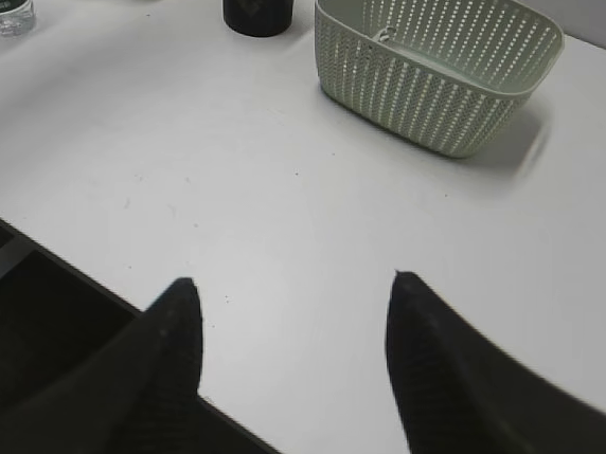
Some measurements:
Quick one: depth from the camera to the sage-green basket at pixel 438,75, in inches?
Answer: 15.7 in
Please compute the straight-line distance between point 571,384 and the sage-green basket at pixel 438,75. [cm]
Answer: 23.8 cm
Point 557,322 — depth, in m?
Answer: 0.379 m
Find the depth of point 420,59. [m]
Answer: 0.550 m
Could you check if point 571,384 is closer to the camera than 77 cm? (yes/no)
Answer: yes
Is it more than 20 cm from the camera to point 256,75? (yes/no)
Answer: yes
